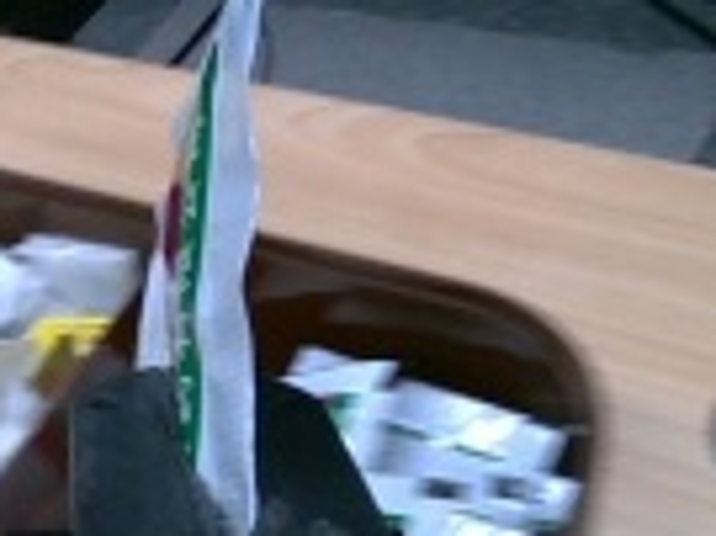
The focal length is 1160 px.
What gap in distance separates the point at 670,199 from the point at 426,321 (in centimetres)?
12.1

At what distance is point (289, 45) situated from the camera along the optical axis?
1552 millimetres

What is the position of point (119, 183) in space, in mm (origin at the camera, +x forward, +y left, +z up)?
(414, 86, 31)

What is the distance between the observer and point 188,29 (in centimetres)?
161.5

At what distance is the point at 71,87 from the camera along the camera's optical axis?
17.99 inches

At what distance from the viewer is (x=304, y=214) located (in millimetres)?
391

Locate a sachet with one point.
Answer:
[209, 199]

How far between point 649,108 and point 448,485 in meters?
1.183

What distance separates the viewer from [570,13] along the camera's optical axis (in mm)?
1513

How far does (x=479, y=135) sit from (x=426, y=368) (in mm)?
130

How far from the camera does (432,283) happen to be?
0.917ft

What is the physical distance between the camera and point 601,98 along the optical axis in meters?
1.401

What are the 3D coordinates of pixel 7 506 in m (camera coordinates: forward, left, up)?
(0.268, 0.084, -0.058)

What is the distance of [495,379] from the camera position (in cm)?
28.7
